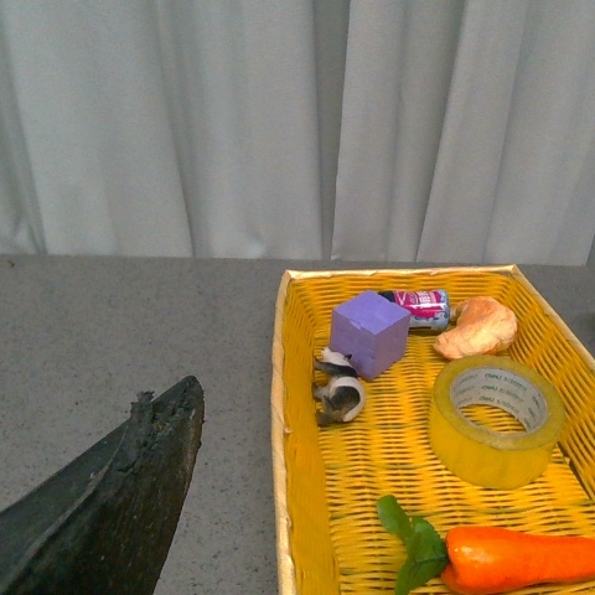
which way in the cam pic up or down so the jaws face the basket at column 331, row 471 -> down
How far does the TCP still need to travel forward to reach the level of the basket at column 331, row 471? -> 20.5 cm
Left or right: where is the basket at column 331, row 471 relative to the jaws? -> left
